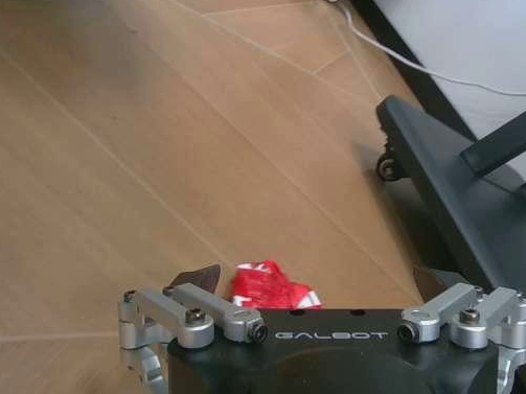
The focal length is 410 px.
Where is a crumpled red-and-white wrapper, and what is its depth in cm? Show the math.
Location: (272, 287)
Opposite edges: (231, 285), (307, 285)
Size in pixels = 307 - 231 = 76 px
Real size: about 5.4 cm
Distance = focal length * real size / size in pixels = 410 * 5.4 / 76 = 29.1 cm
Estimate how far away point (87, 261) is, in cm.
22.2
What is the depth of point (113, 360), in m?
0.201
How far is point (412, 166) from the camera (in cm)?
46.2
